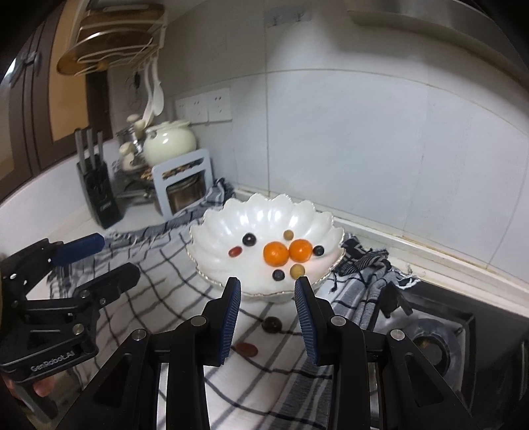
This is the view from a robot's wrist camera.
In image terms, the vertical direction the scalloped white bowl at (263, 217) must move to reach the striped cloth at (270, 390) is down.
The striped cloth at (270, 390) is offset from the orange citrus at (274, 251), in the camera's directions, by 0.008 meters left, 0.159 meters down and 0.164 meters back.
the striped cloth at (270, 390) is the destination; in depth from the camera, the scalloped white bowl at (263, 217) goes closer
